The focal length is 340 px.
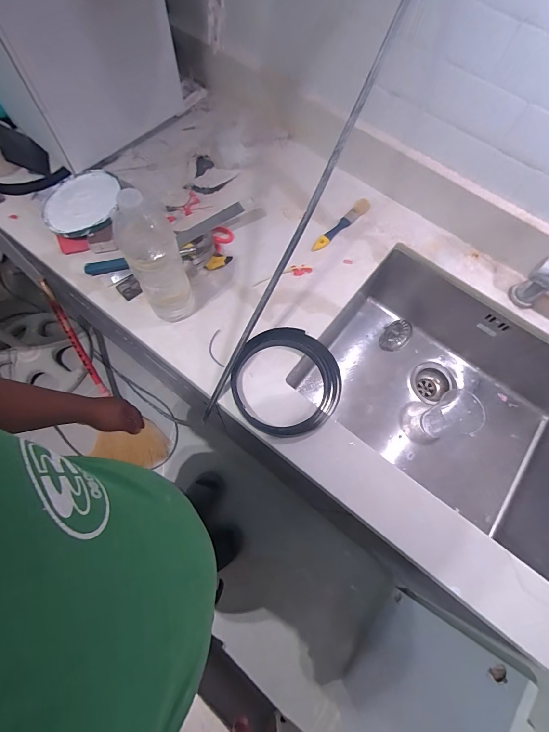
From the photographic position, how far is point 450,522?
533mm

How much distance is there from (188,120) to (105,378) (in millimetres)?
1061

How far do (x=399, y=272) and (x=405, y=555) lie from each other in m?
0.62

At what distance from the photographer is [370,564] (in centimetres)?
124.3

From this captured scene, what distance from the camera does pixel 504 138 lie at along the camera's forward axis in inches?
23.46

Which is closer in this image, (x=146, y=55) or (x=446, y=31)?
(x=446, y=31)

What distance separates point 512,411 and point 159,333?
0.85 metres

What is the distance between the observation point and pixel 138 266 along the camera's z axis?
0.48 metres

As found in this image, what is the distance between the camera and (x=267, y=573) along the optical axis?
126.6cm

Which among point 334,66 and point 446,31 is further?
point 334,66

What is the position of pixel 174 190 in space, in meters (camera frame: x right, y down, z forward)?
(-0.218, -0.382, 0.742)

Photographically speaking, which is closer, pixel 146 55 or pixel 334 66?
pixel 334 66

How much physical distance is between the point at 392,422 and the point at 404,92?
674 mm

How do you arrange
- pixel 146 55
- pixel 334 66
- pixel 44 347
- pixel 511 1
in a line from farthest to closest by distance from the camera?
pixel 44 347 > pixel 146 55 > pixel 334 66 > pixel 511 1

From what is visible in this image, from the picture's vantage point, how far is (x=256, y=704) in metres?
1.13

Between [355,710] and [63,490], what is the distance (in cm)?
131.5

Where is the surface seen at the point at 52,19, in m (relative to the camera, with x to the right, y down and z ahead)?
(-0.402, -0.628, 0.617)

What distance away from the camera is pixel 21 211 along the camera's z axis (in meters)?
0.72

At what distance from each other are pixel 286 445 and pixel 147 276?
35.1 centimetres

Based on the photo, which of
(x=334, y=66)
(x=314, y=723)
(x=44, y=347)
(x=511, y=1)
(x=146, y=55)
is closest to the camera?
(x=511, y=1)

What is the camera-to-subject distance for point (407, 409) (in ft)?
2.72

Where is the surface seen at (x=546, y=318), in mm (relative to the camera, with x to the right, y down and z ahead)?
(550, -96, 687)

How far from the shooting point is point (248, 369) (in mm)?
618
